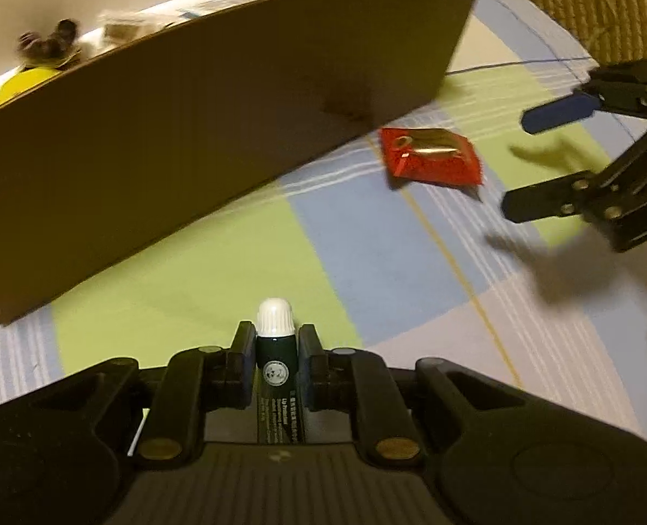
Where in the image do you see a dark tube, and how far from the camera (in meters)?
[276,367], 0.138 meters

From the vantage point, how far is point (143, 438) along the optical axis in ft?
0.202

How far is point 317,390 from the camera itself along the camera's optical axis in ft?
0.315

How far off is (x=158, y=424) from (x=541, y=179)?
29.4 cm

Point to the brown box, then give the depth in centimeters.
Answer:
(188, 148), 16.7 centimeters

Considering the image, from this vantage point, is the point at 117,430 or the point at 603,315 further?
the point at 603,315

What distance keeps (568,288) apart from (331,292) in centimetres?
15.6

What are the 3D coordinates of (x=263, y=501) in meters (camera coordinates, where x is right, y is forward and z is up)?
(-0.008, 0.051, -0.035)

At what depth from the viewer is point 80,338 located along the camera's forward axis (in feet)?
0.581

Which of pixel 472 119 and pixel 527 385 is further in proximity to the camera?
pixel 472 119

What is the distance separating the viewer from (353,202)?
237 millimetres

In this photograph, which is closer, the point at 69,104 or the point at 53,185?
the point at 69,104

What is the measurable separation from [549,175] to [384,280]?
0.558 ft

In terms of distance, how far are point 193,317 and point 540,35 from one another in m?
0.480

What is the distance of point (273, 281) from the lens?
8.15 inches

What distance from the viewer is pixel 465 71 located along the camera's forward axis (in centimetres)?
31.8

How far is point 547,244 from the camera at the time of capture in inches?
9.50

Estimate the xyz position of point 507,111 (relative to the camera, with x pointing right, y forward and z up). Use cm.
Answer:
(15.7, 29.9, 12.2)

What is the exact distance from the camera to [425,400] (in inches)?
3.45
